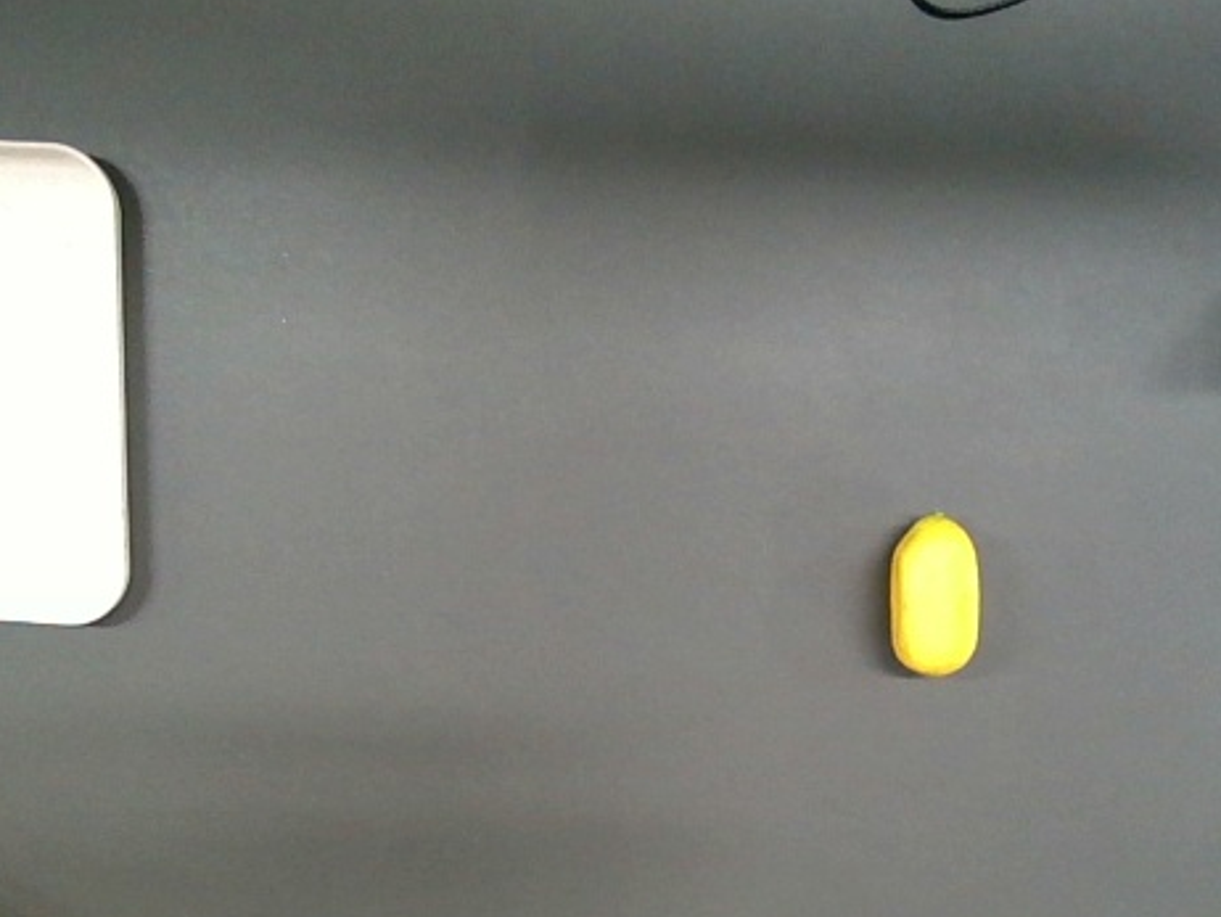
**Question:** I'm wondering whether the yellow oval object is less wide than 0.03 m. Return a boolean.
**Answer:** False

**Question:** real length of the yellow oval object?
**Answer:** 0.084 m

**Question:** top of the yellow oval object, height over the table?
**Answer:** 0.048 m

